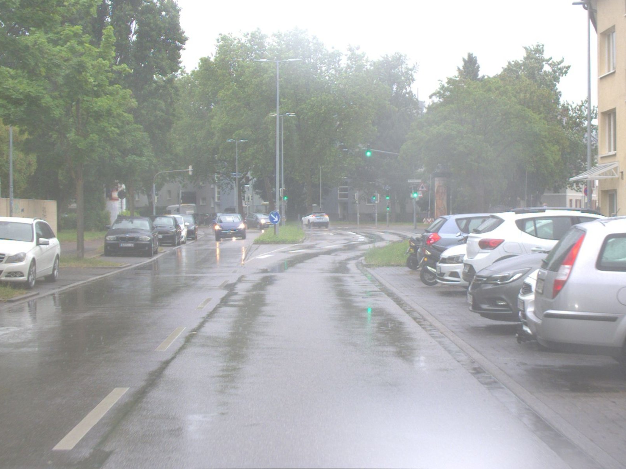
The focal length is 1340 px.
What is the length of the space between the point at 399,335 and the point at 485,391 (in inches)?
195

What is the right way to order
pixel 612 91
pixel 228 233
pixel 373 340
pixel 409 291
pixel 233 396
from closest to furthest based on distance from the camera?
pixel 233 396, pixel 373 340, pixel 409 291, pixel 612 91, pixel 228 233

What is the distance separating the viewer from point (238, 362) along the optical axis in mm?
13514

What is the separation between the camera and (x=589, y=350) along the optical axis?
11816 mm

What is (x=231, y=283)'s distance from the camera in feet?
90.1

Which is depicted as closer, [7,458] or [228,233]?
[7,458]

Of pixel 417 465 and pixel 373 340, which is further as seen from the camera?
pixel 373 340

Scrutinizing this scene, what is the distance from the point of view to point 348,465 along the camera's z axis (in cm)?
810

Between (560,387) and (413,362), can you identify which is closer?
(560,387)

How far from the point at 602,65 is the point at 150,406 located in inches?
1488

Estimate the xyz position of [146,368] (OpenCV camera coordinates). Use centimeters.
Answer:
(-162, 130, 1309)

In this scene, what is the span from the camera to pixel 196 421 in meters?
9.66

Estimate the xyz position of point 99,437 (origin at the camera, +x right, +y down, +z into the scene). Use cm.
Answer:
(-145, 137, 910)

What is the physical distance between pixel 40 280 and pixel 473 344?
1372 centimetres

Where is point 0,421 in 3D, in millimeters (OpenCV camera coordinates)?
(-2278, 1353, 9756)

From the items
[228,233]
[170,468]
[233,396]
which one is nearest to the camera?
[170,468]

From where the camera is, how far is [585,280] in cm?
1181

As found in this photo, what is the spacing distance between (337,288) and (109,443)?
57.2ft

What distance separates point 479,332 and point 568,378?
4606mm

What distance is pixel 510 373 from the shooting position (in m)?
12.7

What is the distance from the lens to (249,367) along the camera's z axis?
1318 cm

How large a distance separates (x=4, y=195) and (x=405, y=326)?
29882mm

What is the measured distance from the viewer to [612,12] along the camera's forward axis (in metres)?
45.0
